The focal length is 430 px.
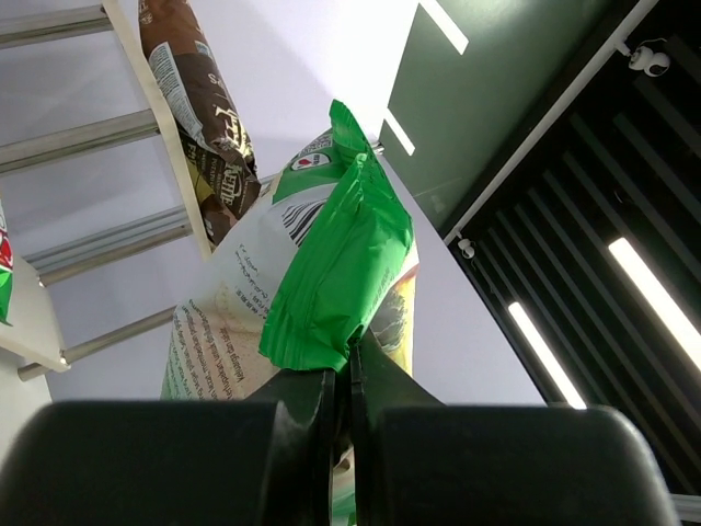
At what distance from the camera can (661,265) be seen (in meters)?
1.912

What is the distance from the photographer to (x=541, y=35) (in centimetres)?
153.2

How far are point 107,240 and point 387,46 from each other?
76.9 centimetres

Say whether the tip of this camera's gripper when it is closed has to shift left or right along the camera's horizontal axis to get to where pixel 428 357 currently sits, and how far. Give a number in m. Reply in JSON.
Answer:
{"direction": "right", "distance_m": 0.181}

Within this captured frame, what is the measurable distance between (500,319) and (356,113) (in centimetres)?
221.3

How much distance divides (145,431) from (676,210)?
224.2 cm

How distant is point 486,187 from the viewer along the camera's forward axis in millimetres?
2395

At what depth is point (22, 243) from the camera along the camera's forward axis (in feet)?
2.894

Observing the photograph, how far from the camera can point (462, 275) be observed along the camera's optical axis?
1.110m

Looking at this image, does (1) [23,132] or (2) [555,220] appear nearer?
(1) [23,132]

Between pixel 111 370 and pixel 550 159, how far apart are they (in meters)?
2.165

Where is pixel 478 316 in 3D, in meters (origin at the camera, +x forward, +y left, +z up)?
(1.066, -0.314, -0.122)

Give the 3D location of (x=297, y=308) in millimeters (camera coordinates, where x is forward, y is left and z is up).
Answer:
(103, 13, -10)

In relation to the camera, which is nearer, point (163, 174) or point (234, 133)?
point (234, 133)

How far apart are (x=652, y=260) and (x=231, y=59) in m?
2.009

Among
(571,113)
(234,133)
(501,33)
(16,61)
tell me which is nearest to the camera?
(234,133)

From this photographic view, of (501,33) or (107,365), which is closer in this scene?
(107,365)

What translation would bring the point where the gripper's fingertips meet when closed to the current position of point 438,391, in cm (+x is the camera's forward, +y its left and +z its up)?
(81.7, -19.8, -26.3)

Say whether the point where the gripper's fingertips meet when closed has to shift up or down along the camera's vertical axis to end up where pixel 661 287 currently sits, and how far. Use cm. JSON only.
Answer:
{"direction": "down", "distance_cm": 7.4}

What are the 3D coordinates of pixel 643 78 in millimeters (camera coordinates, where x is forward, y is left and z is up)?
(1710, -1180, 764)

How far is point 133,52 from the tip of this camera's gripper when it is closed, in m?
0.413

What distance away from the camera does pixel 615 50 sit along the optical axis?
1653mm

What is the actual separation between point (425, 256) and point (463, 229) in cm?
175.7

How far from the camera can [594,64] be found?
1.717m

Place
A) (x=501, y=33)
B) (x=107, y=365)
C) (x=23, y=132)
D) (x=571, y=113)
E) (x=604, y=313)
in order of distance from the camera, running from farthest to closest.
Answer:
1. (x=604, y=313)
2. (x=571, y=113)
3. (x=501, y=33)
4. (x=107, y=365)
5. (x=23, y=132)

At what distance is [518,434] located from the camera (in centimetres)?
3.2

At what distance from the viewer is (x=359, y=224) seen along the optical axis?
0.112 m
